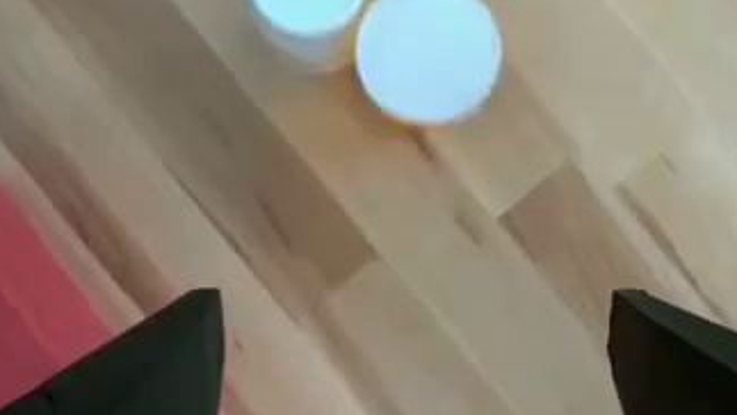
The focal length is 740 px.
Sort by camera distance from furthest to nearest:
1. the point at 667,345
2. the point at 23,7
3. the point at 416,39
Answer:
the point at 23,7 → the point at 416,39 → the point at 667,345

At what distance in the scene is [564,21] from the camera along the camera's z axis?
29.4cm

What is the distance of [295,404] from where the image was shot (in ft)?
0.964

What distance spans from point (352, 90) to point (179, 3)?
7.7cm

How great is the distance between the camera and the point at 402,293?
0.965 ft

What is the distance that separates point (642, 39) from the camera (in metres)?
0.295

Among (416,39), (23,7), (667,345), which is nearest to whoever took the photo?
(667,345)

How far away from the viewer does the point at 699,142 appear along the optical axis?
29.6 centimetres

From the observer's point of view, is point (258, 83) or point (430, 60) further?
point (258, 83)

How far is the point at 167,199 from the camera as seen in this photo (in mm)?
292

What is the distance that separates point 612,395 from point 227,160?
180mm

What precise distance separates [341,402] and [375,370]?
0.019 metres

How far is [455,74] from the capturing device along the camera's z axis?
0.227m

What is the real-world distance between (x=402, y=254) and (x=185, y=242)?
3.38 inches

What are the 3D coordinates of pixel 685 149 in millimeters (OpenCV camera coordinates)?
(127, -23, 296)

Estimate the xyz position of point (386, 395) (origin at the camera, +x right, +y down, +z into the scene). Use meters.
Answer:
(0.007, 0.074, 0.295)

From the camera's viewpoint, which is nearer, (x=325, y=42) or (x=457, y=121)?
(x=325, y=42)

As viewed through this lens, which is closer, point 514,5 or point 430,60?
point 430,60

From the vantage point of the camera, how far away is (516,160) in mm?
295

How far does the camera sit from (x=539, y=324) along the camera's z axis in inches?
11.64

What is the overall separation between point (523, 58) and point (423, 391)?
0.454ft

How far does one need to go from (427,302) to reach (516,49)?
0.351 feet

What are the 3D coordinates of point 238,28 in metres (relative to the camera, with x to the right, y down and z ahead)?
(-0.052, -0.071, 0.291)
